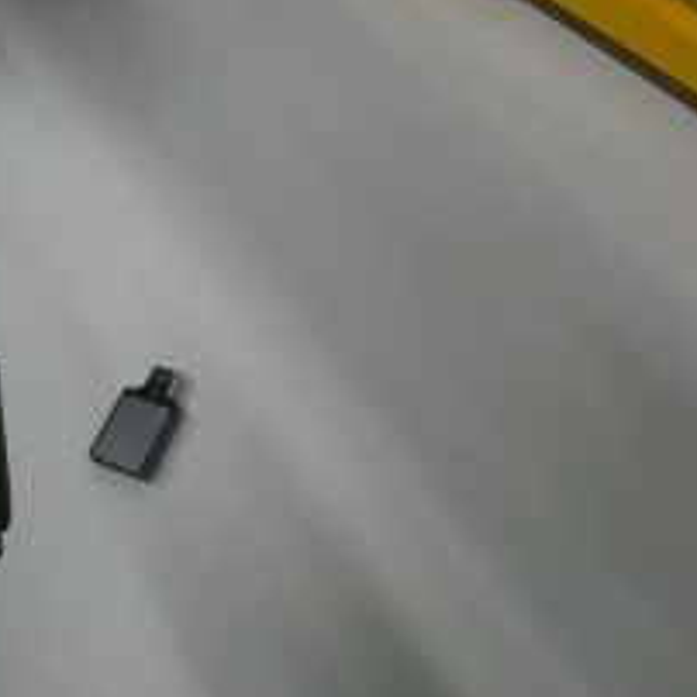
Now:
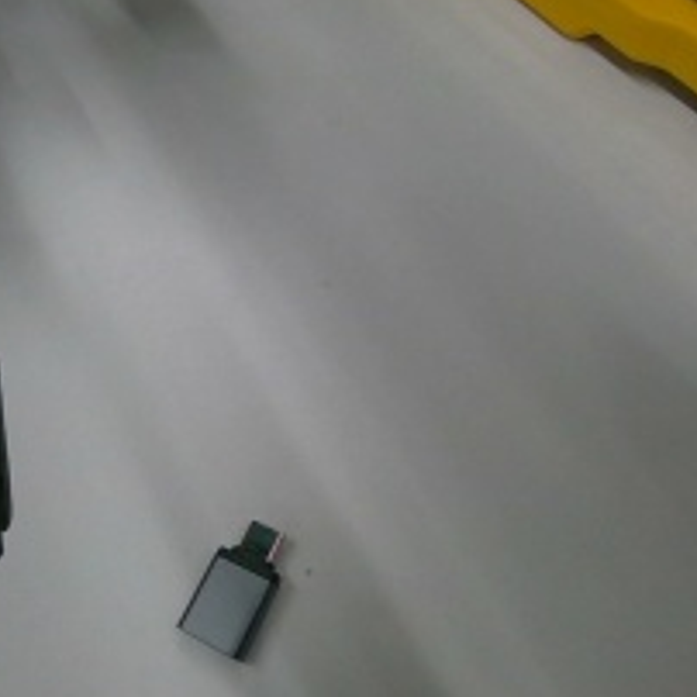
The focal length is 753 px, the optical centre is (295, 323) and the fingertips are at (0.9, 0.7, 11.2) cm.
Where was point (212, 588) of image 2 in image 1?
[118, 419]
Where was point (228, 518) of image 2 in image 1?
[134, 368]
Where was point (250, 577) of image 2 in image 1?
[152, 408]
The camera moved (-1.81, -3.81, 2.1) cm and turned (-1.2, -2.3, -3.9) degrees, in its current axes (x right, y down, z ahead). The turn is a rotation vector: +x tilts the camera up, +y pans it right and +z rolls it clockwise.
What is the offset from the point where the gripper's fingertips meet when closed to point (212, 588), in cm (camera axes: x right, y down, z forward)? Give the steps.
Same point in image 1: (118, 419)
Lens distortion: small
Corrected for the turn = (118, 419) rotated by (1.2, 2.3, 3.9) degrees = (144, 391)
Disparity in y = 391 - 588 = -197 px
Pixels from centre = 391 - 323 = 68 px
Depth = (focal length * move down - pixels from centre * move ahead) / disparity = (753 * (-3.81) - 68 * 2.1) / (-197) = (-2868.93 - 142.8) / (-197) = -3011.73 / (-197) = 15.3 cm
Right of the camera = (x - centre x) * depth / focal length = (212 - 295) * 15.3 / 753 = -1.7 cm
Down from the camera = (y - centre y) * depth / focal length = (588 - 323) * 15.3 / 753 = 5.4 cm
Offset = (right, down, depth) - fingertips = (-1.7, 5.4, 15.3) - (0.9, 0.7, 11.2) = (-2.6, 4.7, 4.1) cm
Between the fingers? no
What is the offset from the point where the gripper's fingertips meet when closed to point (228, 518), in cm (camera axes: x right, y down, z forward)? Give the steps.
Same point in image 1: (134, 368)
Lens distortion: small
Corrected for the turn = (134, 368) rotated by (1.2, 2.3, 3.9) degrees = (163, 342)
Disparity in y = 342 - 518 = -176 px
Pixels from centre = 342 - 323 = 19 px
Depth = (focal length * move down - pixels from centre * move ahead) / disparity = (753 * (-3.81) - 19 * 2.1) / (-176) = (-2868.93 - 39.9) / (-176) = -2908.83 / (-176) = 16.5 cm
Right of the camera = (x - centre x) * depth / focal length = (228 - 295) * 16.5 / 753 = -1.5 cm
Down from the camera = (y - centre y) * depth / focal length = (518 - 323) * 16.5 / 753 = 4.3 cm
Offset = (right, down, depth) - fingertips = (-1.5, 4.3, 16.5) - (0.9, 0.7, 11.2) = (-2.4, 3.6, 5.3) cm
Between the fingers? no
